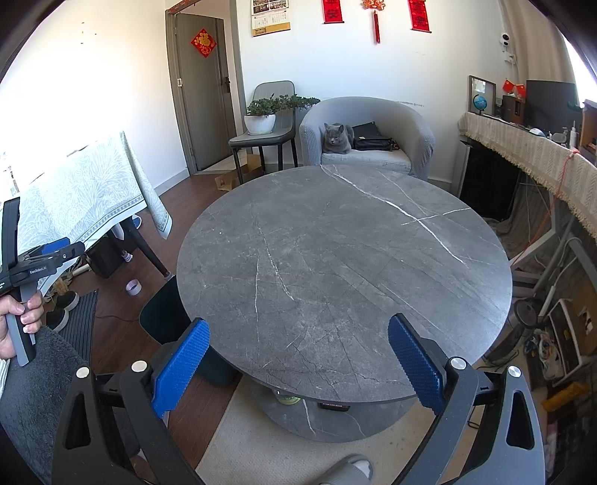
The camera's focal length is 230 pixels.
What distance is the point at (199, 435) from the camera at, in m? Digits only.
0.461
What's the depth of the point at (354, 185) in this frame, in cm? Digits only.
40.8
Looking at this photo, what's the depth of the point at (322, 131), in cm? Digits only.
109.6
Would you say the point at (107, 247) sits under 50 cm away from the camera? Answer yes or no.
No.
